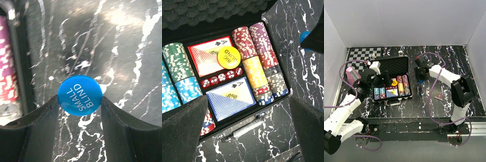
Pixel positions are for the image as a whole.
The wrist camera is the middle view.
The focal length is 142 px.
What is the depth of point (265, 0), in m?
0.29
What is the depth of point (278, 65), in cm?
33.7
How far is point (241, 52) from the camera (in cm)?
31.2
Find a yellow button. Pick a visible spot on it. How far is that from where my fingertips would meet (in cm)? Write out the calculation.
Where the fingertips would meet: pixel (248, 99), depth ~ 14.9 cm
Yellow button: pixel (229, 56), depth ~ 30.4 cm
Ahead = object depth - fingertip depth = 30.4 - 14.9 = 15.5 cm
Right of the fingertips ~ -4.2 cm
Down from the fingertips ~ -7.4 cm
Total distance = sqrt(ahead**2 + right**2 + down**2) = sqrt(15.5**2 + (-4.2)**2 + (-7.4)**2) = 17.7 cm
